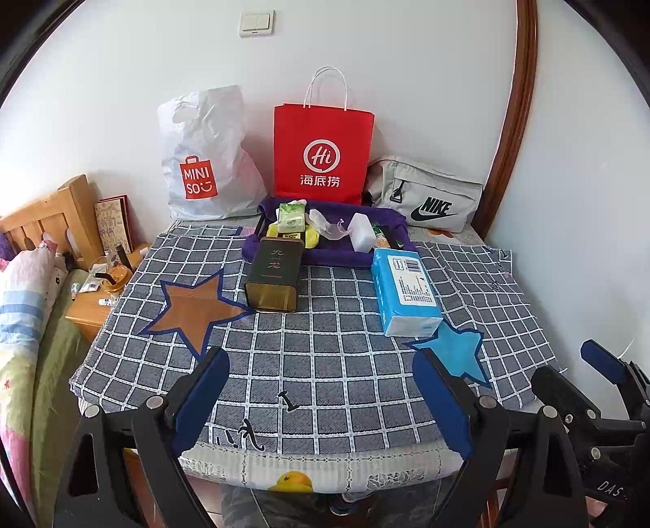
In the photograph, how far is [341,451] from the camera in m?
0.244

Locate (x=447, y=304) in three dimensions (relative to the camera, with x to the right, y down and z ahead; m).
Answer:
(0.245, 0.043, 0.439)

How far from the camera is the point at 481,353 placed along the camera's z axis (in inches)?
13.96

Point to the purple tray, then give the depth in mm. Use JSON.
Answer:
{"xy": [325, 256], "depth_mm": 464}

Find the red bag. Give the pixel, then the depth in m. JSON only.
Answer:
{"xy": [322, 152], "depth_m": 0.525}

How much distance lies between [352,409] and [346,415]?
0.013 meters

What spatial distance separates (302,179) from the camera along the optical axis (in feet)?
1.884

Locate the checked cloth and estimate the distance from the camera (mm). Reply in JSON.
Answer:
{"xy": [332, 366], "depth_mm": 333}

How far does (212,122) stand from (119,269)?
0.408 m

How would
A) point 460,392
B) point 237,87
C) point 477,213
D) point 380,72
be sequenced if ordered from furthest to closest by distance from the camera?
1. point 477,213
2. point 380,72
3. point 237,87
4. point 460,392

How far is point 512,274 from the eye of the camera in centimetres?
64.2

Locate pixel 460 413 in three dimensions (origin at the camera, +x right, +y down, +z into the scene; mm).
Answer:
(46, 44, 65)

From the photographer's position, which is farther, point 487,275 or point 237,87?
point 487,275

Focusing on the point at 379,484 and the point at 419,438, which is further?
the point at 419,438

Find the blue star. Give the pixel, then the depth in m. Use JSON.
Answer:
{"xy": [456, 351], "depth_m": 0.357}

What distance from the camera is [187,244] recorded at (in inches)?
19.26

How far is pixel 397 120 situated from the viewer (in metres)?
0.572

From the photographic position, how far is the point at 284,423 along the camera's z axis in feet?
0.875

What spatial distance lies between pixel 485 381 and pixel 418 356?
333 mm

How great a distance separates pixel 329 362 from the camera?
33.6 centimetres

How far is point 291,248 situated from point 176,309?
222 mm
